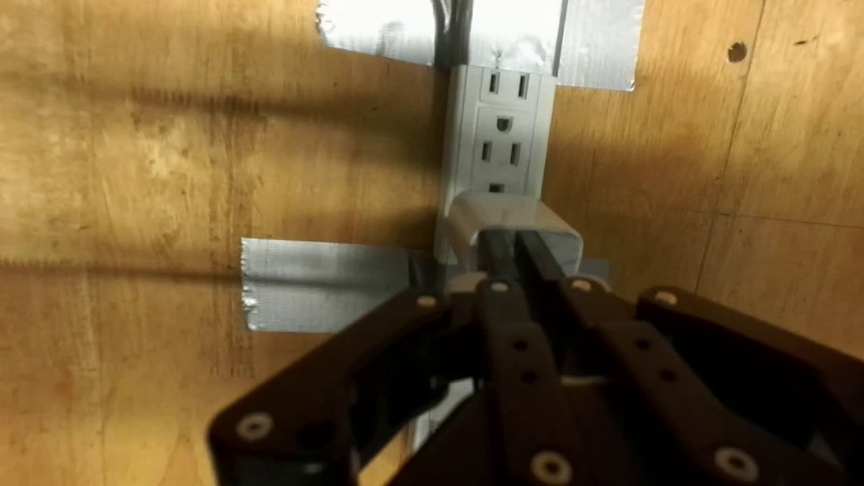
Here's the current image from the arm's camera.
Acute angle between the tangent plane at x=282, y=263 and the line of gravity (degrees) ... 89
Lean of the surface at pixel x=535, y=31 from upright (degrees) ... 88
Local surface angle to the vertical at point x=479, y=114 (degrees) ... 89
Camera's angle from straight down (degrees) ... 13
